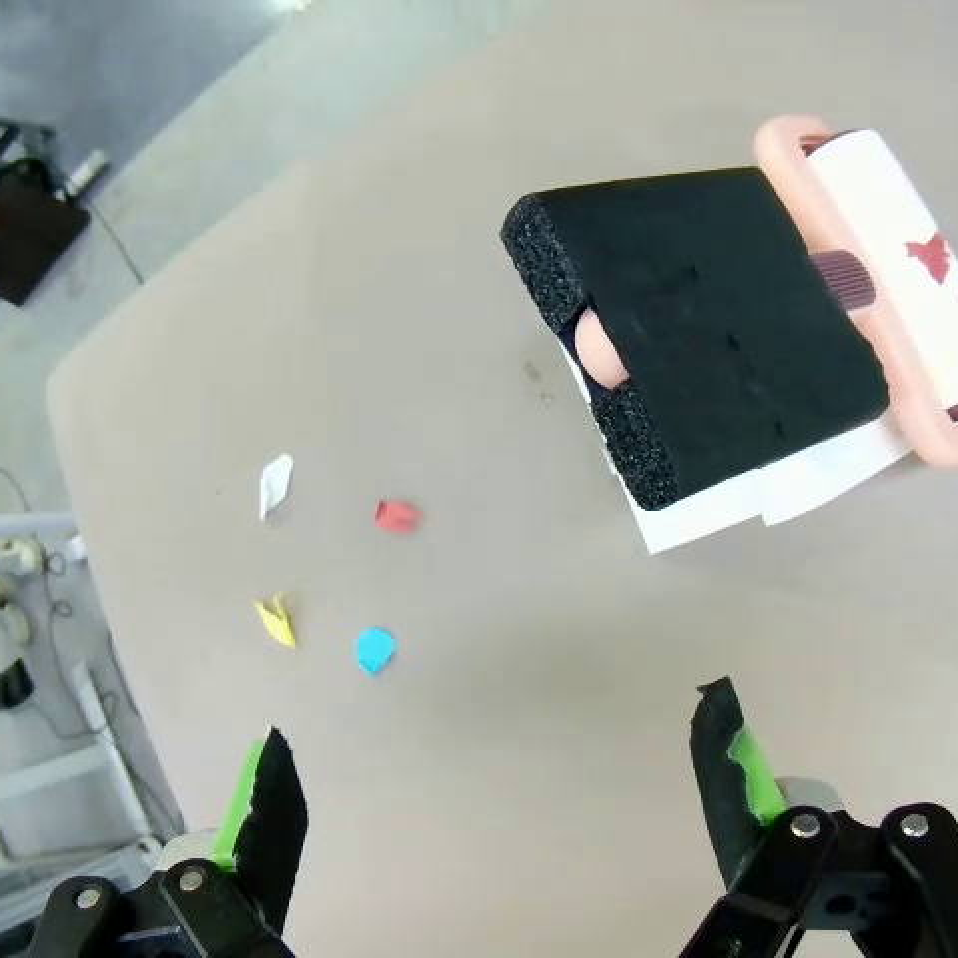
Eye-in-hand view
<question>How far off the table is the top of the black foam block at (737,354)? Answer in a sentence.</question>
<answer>Its top is 14.7cm up.</answer>
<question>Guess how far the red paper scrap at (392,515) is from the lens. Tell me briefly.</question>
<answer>About 34.0cm.</answer>
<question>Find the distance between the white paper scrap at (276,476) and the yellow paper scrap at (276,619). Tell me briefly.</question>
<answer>Approximately 7.5cm.</answer>
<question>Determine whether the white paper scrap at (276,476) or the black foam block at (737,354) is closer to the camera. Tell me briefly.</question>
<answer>Should be the black foam block.</answer>
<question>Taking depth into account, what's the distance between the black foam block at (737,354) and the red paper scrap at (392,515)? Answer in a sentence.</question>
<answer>That's roughly 20.6cm.</answer>
